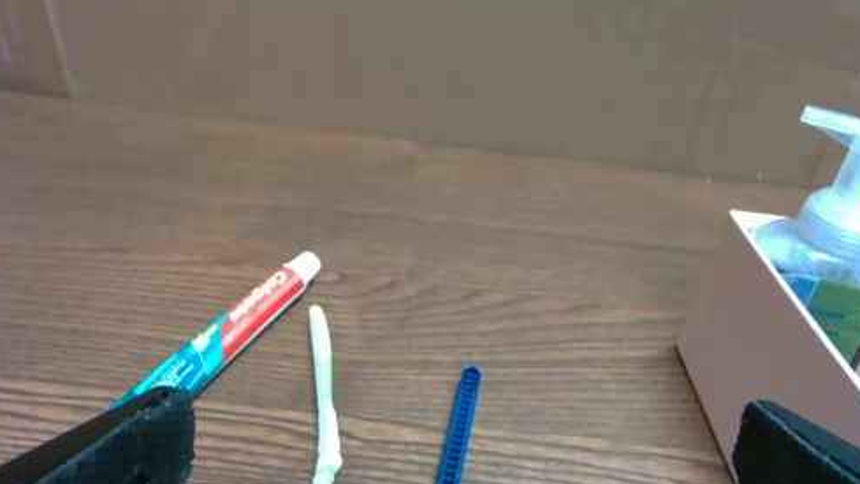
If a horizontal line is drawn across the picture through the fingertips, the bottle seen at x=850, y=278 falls above it.
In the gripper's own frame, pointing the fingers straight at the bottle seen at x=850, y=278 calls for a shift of 196 mm to the right and 80 mm down.
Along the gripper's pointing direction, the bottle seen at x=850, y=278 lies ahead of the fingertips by 173 mm.
